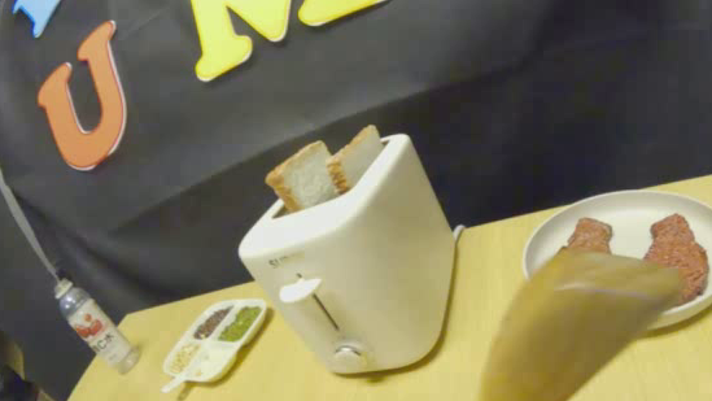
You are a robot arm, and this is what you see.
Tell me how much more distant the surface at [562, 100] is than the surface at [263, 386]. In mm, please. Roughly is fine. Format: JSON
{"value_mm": 131}

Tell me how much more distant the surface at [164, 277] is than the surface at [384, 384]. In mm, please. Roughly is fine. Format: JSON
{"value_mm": 520}

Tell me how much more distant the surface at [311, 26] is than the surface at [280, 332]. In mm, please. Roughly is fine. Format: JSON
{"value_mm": 116}

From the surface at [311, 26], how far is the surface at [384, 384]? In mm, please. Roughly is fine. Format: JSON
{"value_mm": 548}

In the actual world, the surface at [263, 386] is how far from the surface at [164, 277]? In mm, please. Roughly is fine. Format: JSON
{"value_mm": 551}

